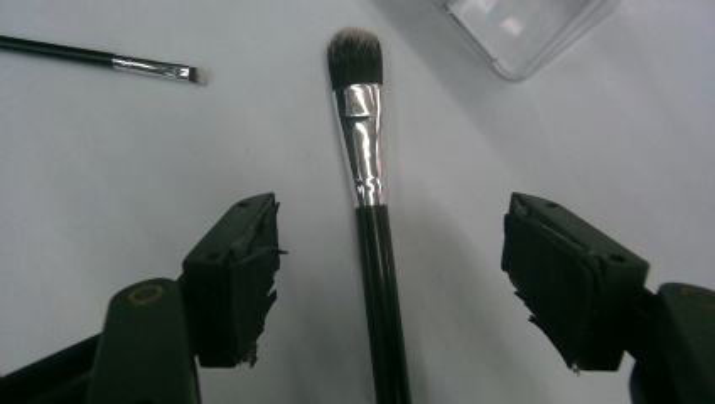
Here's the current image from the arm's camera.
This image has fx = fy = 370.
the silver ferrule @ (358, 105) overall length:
4.6 centimetres
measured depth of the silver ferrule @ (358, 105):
14.0 centimetres
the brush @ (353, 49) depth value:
13.8 centimetres
